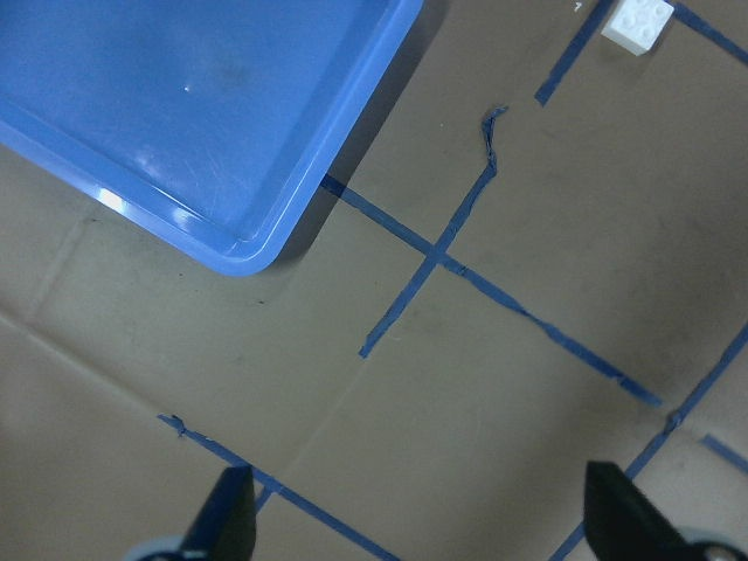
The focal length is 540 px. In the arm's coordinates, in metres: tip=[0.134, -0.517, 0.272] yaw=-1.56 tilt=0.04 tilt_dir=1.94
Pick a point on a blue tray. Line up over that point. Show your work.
Blue tray: pixel (201, 116)
Where the gripper would land: (404, 310)
Error right in the image: about -0.150 m
Error up in the image: about 0.154 m
Image right, in the arm's axes = (cos(yaw), sin(yaw)) = (cos(-1.56), sin(-1.56)) = (0.011, -1.000)
Image up, in the arm's axes = (-sin(yaw), cos(yaw)) = (1.000, 0.011)
Move = error right * image right + error up * image up = -0.150 * (0.011, -1.000) + 0.154 * (1.000, 0.011) = (0.152, 0.152) m
New position = tip + move = (0.134, -0.517) + (0.152, 0.152) = (0.286, -0.365) m
Length of the move = sqrt(0.152^2 + 0.152^2) = 0.215 m
Lined up already (within 0.02 m)? 0.215 >= 0.02, so no
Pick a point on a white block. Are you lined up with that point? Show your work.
White block: pixel (635, 26)
Where the gripper would land: (404, 310)
Error right in the image: about 0.161 m
Error up in the image: about 0.199 m
Image right, in the arm's axes = (cos(yaw), sin(yaw)) = (cos(-1.56), sin(-1.56)) = (0.011, -1.000)
Image up, in the arm's axes = (-sin(yaw), cos(yaw)) = (1.000, 0.011)
Move = error right * image right + error up * image up = 0.161 * (0.011, -1.000) + 0.199 * (1.000, 0.011) = (0.201, -0.159) m
New position = tip + move = (0.134, -0.517) + (0.201, -0.159) = (0.335, -0.676) m
Length of the move = sqrt(0.201^2 + (-0.159)^2) = 0.256 m
Lined up (within 0.02 m)? 0.256 >= 0.02, so no
